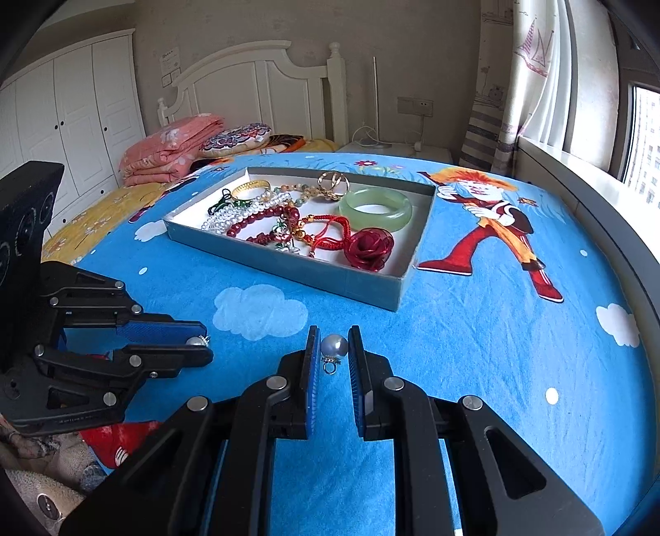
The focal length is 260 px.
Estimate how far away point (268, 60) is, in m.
1.005
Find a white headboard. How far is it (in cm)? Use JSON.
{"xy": [248, 82], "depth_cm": 112.4}
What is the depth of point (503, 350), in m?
0.140
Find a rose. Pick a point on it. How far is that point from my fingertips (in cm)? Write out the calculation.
Where the fingertips would meet: at (334, 342), depth ≈ 12.9 cm
Rose: at (367, 250), depth ≈ 19.7 cm
Forward = object depth − fingertip depth = 19.7 − 12.9 = 6.8 cm
Right of the fingertips ≈ 2.7 cm
Down from the fingertips ≈ -5.4 cm
Total distance = √(forward² + right² + down²) = √(6.8² + 2.7² + (-5.4)²) = 9.1 cm
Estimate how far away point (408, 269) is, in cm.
16.1
